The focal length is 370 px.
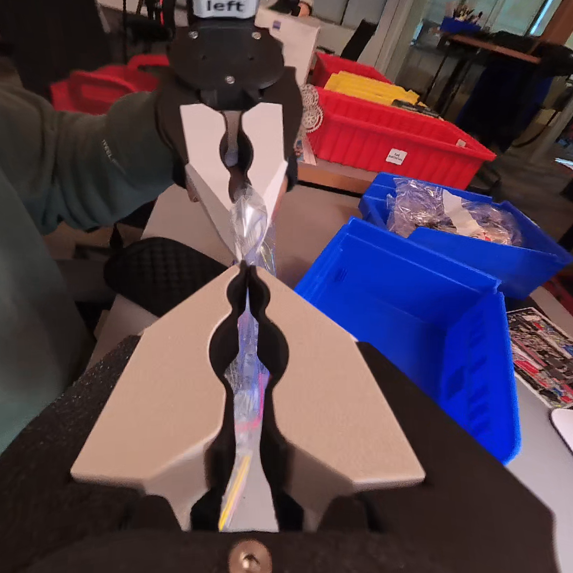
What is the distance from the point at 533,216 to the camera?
12.228 feet

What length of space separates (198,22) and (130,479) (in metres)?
0.272

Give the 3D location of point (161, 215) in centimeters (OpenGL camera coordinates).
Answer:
(-20.9, 11.4, -59.9)

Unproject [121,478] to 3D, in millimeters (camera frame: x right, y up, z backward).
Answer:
(-28, -33, -60)

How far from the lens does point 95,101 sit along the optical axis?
857 mm

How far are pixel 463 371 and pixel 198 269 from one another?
1.126 feet

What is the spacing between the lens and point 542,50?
3.031 m

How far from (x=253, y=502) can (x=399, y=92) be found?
1.434 m

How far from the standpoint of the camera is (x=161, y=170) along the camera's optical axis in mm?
368

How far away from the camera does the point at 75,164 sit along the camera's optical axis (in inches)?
15.08

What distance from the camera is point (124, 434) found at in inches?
2.63

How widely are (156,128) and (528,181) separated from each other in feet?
17.597

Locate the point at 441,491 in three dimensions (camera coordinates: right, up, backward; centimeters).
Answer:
(2.5, -3.4, -6.3)

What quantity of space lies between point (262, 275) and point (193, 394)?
5.4 centimetres

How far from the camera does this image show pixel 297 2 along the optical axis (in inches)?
55.28

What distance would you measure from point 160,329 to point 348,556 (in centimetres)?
6.6

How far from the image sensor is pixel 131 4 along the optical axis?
4934mm

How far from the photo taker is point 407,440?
0.234 ft
